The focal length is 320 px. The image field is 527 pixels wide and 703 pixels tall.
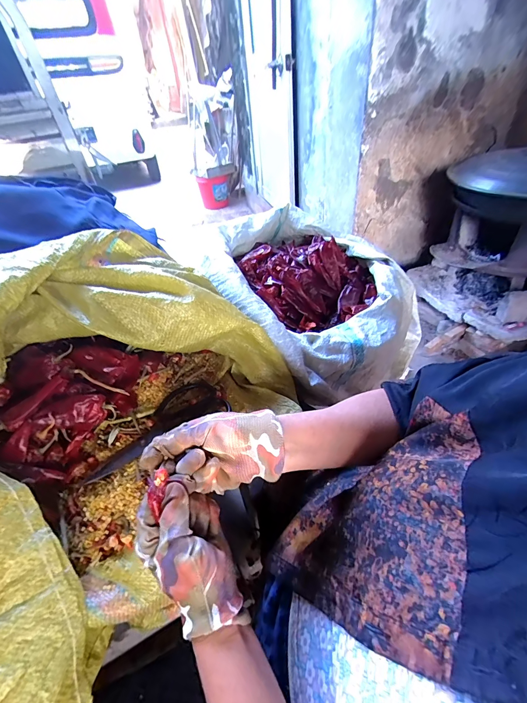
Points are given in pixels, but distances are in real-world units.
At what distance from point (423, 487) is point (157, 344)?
34.5 cm

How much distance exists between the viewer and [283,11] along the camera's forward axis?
1.08 meters

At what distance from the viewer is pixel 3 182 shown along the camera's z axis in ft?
2.17

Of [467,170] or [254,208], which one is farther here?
[254,208]

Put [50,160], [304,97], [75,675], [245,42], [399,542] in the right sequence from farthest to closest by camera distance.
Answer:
[245,42], [304,97], [50,160], [75,675], [399,542]

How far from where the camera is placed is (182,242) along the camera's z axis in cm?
243.0

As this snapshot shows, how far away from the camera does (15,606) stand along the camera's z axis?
0.28 meters

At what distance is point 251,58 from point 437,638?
191.8 cm

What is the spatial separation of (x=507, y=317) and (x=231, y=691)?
4.551 ft

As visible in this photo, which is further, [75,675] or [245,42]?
[245,42]

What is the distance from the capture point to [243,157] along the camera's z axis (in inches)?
81.53

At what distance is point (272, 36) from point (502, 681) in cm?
168.9

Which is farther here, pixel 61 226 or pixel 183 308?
pixel 61 226

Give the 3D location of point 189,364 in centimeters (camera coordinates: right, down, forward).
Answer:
(-11.9, 2.2, 51.1)

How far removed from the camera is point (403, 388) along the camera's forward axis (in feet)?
1.23

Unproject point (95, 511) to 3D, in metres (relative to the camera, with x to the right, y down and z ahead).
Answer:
(-0.188, 0.179, 0.354)

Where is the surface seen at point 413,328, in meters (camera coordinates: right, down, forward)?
(0.362, -0.056, 0.762)

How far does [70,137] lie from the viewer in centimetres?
106.6

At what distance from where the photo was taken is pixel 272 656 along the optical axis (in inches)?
12.60

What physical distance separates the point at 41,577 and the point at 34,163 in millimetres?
1297

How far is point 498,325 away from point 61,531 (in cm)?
140.8

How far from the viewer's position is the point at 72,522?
0.35 m

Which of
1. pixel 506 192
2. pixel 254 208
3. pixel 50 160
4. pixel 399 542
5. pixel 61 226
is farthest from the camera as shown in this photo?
pixel 254 208
